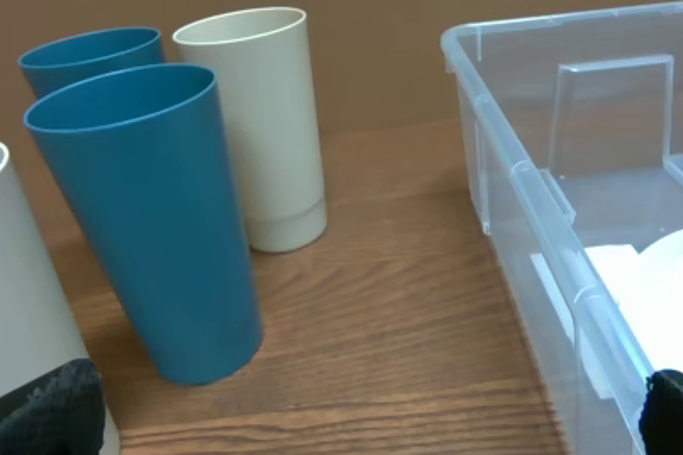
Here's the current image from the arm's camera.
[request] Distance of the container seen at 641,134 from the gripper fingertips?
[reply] 44 centimetres
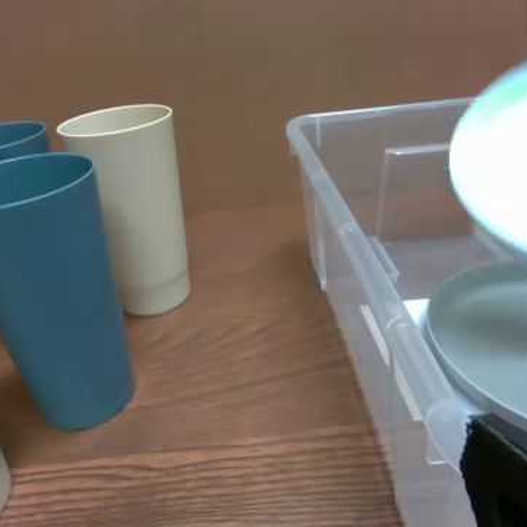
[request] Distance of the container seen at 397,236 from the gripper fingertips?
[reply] 42 centimetres
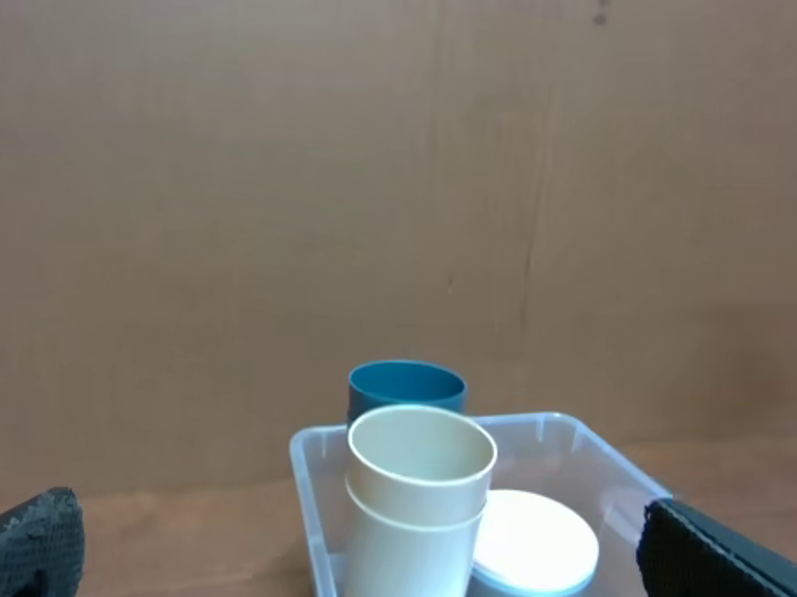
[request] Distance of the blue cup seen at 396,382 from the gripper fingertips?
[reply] 38 centimetres
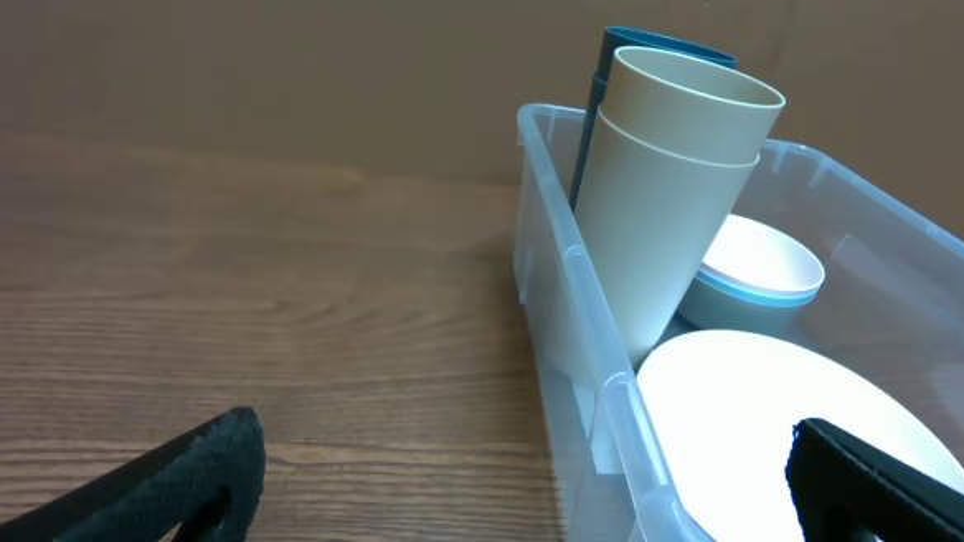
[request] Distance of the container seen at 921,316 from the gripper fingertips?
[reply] 37 centimetres
